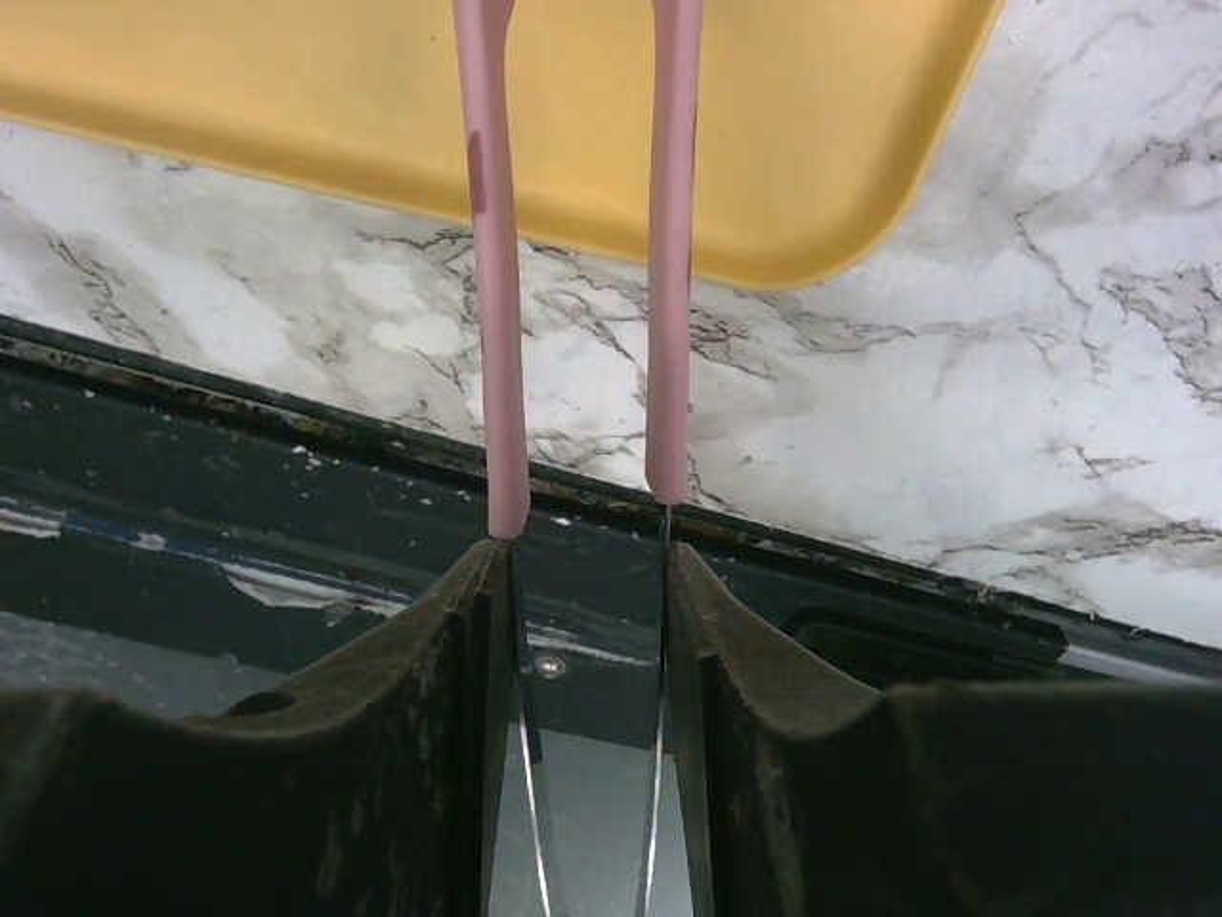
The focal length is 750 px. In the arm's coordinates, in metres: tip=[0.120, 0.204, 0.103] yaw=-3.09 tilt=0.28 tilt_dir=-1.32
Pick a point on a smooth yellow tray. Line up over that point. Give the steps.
Smooth yellow tray: pixel (829, 96)
Where the gripper would land: (615, 354)
Error right in the picture: about 0.053 m
Error up in the picture: about 0.072 m
Picture right, in the arm's axes = (cos(yaw), sin(yaw)) = (cos(-3.09), sin(-3.09)) = (-0.999, -0.052)
Picture up, in the arm's axes = (-sin(yaw), cos(yaw)) = (0.052, -0.999)
Move = error right * picture right + error up * picture up = 0.053 * (-0.999, -0.052) + 0.072 * (0.052, -0.999) = (-0.049, -0.075) m
Target = tip + move = (0.120, 0.204) + (-0.049, -0.075) = (0.071, 0.129) m
Length of the move = sqrt((-0.049)^2 + (-0.075)^2) = 0.090 m
Lined up to begin with (within 0.02 m)? 0.090 >= 0.02, so no
